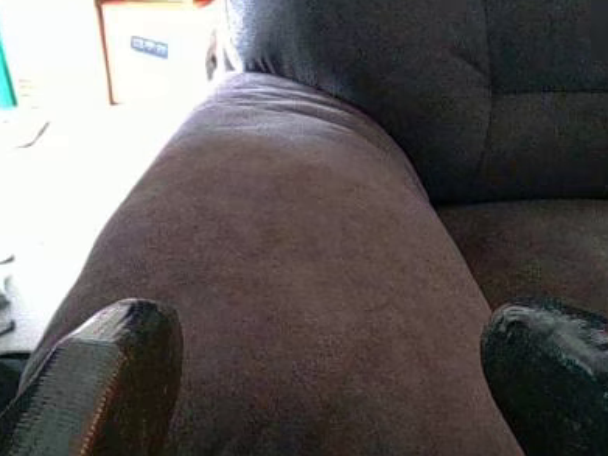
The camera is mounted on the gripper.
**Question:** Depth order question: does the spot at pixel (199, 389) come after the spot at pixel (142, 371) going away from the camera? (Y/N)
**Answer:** Y.

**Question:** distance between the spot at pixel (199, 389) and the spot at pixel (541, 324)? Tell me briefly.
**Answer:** Somewhere around 18.7 centimetres.

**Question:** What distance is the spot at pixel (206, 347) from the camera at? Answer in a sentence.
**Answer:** The depth is 26.5 centimetres.

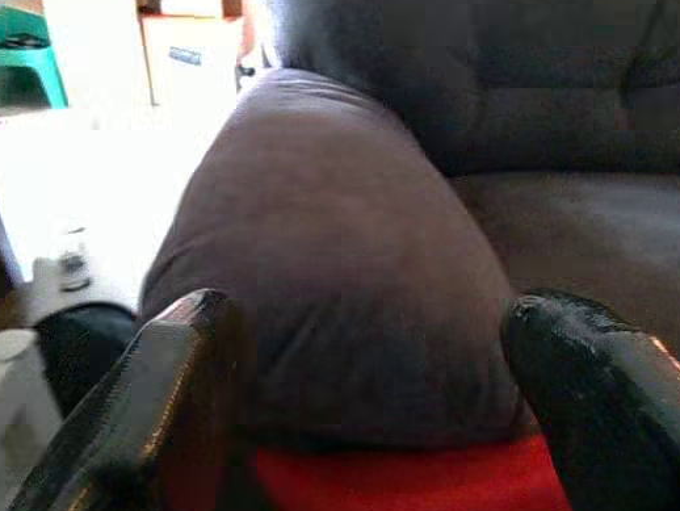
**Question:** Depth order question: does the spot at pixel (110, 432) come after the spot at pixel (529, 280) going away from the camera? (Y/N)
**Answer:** N.

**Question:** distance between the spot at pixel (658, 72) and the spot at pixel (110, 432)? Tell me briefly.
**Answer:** Somewhere around 95.9 centimetres.

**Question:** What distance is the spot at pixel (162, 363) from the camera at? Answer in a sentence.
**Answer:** The depth is 6.9 centimetres.

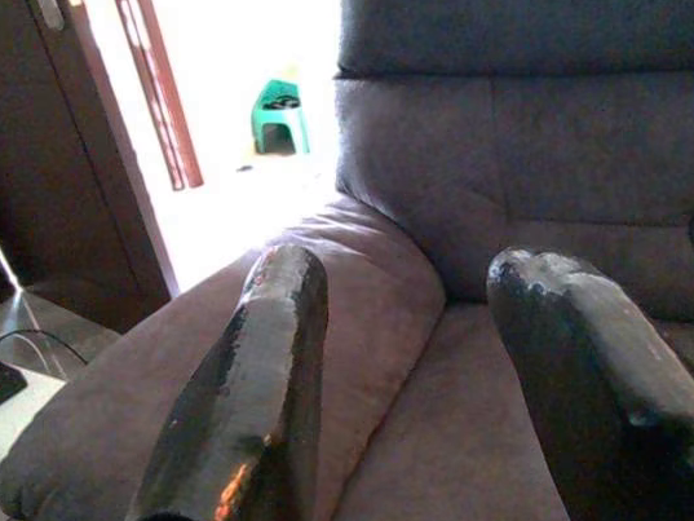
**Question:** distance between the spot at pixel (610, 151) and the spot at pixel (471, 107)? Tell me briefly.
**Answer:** Somewhere around 18.8 centimetres.

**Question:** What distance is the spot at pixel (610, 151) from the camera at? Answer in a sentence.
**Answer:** The depth is 64.5 centimetres.

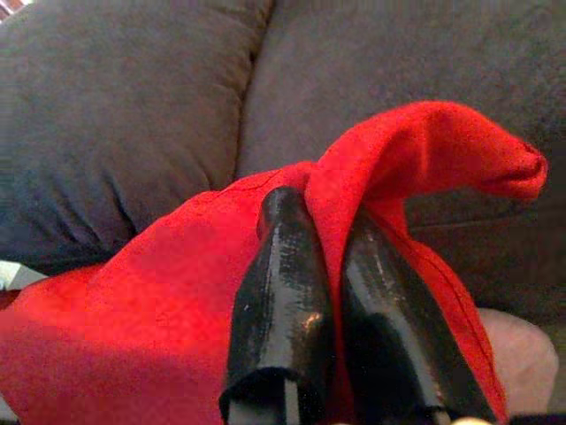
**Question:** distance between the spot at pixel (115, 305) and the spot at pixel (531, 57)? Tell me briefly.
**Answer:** Somewhere around 23.7 centimetres.

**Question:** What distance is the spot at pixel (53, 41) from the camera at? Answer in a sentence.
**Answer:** The depth is 26.0 centimetres.

